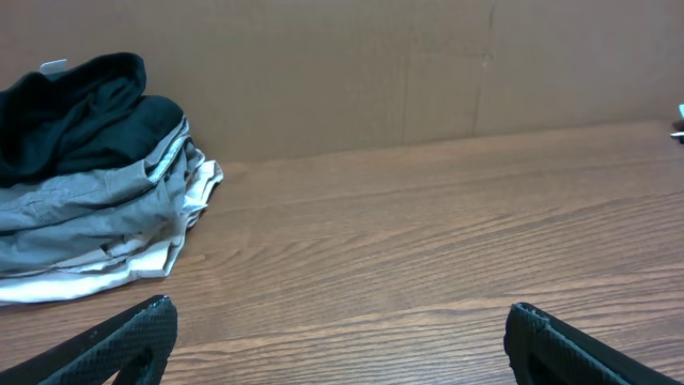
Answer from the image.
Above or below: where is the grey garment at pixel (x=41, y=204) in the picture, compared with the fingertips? Above.
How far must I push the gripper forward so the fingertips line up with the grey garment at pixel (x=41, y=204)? 21.2 cm.
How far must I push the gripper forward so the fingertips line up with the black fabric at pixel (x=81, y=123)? 30.5 cm.
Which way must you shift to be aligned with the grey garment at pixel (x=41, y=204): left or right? Left.
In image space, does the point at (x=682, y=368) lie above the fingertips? No.
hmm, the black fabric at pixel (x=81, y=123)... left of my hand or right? Left.
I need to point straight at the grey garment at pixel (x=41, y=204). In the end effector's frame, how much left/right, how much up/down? Left: 28.2 cm / down: 7.9 cm.
